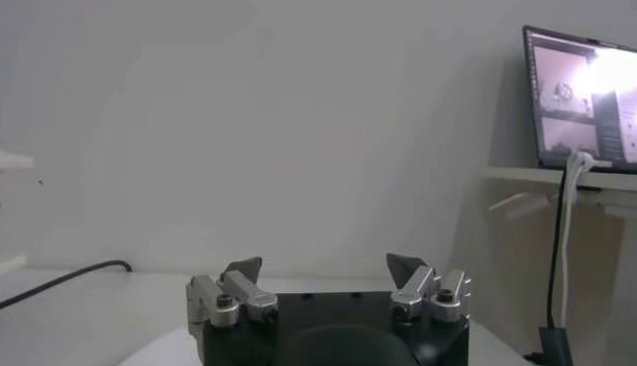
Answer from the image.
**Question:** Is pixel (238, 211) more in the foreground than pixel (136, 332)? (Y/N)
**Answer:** N.

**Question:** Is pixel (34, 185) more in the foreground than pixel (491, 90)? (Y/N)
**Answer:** Y.

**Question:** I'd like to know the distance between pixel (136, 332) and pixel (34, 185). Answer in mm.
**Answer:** 307

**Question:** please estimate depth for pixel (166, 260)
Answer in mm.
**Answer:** 548

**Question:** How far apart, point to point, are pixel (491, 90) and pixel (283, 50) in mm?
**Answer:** 410

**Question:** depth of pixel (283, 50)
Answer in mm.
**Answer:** 555

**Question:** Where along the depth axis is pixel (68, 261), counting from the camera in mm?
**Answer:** 518

